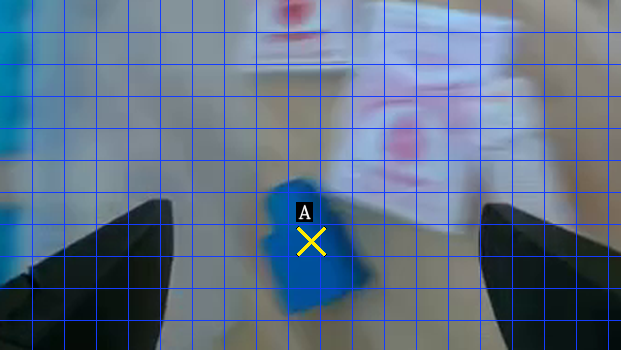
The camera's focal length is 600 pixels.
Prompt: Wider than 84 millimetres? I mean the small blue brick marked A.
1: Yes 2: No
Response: 2: No

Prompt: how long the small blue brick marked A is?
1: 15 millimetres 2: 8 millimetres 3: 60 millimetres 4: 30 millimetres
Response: 3: 60 millimetres

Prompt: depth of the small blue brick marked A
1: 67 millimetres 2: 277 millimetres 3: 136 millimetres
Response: 2: 277 millimetres

